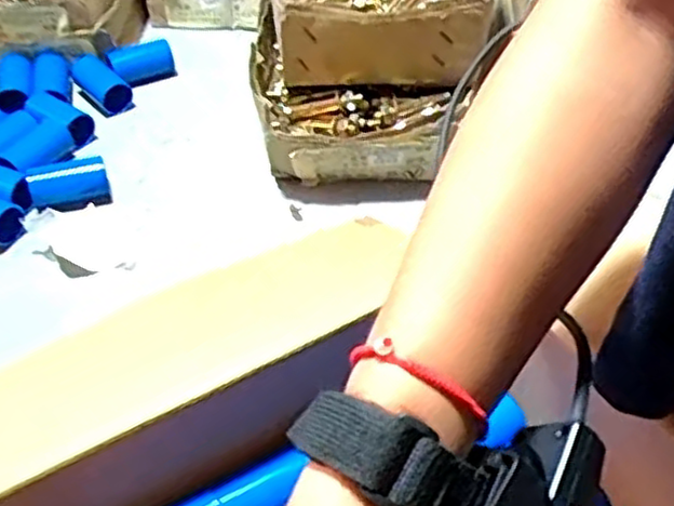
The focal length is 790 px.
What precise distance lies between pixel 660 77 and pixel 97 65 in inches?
20.05

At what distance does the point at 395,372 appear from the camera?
24.3cm

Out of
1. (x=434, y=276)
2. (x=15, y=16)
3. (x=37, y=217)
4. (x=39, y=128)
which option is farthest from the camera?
(x=15, y=16)

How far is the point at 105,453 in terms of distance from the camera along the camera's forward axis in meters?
0.323

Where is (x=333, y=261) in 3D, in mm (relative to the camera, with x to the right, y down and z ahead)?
(-2, 5, 459)

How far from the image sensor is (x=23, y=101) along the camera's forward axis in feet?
2.031

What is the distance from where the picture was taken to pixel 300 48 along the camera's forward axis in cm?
54.8

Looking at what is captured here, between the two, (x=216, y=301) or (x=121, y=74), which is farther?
(x=121, y=74)

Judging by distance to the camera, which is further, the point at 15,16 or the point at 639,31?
the point at 15,16

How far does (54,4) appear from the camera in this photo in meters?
0.642

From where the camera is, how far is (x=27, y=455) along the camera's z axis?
406 millimetres

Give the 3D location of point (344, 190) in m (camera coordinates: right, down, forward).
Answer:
(0.005, -0.046, 0.590)

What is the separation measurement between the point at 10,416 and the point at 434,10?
1.179ft

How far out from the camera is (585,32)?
0.846 ft

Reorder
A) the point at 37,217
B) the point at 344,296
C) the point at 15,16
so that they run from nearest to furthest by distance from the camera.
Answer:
1. the point at 344,296
2. the point at 37,217
3. the point at 15,16

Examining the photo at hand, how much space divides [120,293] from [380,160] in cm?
20.4

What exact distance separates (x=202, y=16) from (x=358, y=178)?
0.271m

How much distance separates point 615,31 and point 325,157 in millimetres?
313

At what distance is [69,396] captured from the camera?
40.3cm

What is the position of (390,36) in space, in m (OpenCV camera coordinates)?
(0.036, -0.146, 0.533)

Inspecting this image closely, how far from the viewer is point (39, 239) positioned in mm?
537

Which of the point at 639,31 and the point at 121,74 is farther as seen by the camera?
the point at 121,74

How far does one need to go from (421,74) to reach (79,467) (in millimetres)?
361
